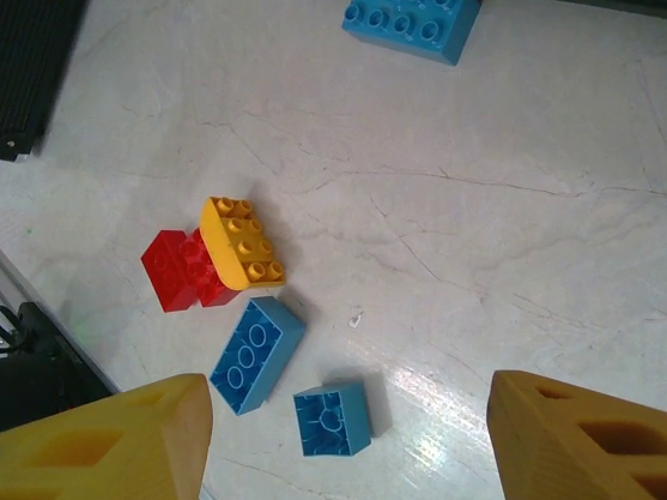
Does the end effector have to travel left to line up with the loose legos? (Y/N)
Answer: Y.
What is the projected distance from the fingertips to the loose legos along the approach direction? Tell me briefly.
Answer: Close to 5.6 inches.
